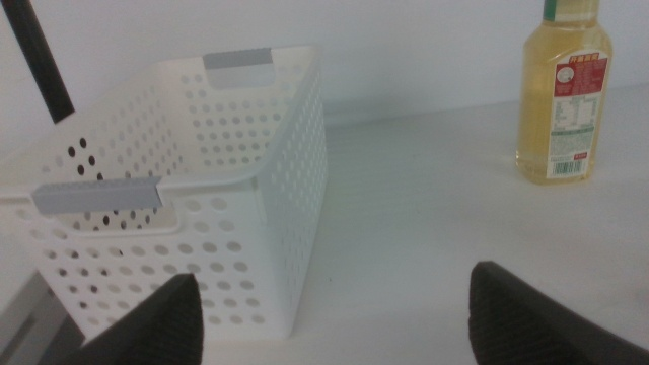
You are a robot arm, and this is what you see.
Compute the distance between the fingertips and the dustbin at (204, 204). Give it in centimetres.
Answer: 14.4 centimeters
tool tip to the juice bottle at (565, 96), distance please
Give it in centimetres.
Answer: 34.8 centimeters
